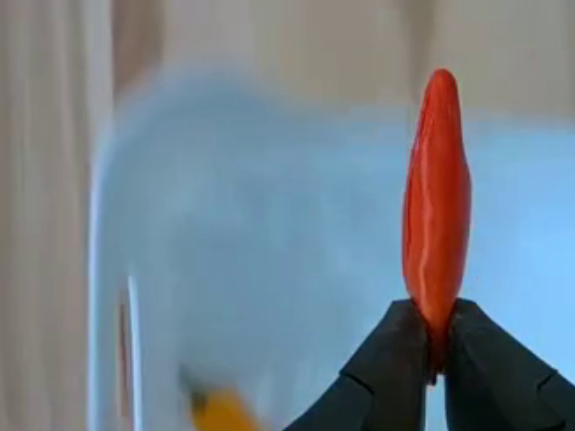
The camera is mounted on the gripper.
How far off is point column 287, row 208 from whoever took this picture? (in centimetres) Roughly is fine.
Approximately 20 cm
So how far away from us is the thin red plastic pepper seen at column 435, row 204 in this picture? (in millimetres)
Approximately 101 mm
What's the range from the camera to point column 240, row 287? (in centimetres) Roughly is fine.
Approximately 19 cm
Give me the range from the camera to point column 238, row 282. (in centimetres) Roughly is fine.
Approximately 19 cm
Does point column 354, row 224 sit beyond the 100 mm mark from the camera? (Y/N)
Y
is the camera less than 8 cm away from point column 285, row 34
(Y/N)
N
